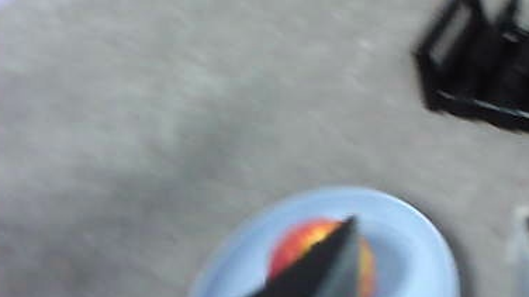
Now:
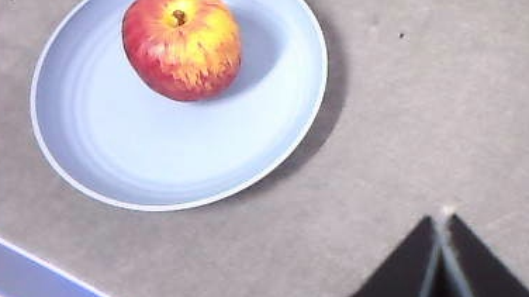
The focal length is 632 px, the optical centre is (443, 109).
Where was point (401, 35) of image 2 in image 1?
hidden
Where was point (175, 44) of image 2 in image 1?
hidden
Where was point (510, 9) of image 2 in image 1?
out of view
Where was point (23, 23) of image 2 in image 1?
[182, 262]
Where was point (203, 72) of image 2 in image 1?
out of view
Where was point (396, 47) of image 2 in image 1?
hidden
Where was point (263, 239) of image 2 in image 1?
out of view
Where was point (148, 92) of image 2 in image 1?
out of view
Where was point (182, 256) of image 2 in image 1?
out of view
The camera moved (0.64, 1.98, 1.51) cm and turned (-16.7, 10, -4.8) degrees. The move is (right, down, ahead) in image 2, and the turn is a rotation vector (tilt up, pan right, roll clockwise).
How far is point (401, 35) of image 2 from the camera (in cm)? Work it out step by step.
Match in image 1: hidden, so can't triangulate
Estimated depth ≈ 50.0 cm
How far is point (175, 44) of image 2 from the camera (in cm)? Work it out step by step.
Match in image 1: hidden, so can't triangulate
Estimated depth ≈ 40.5 cm
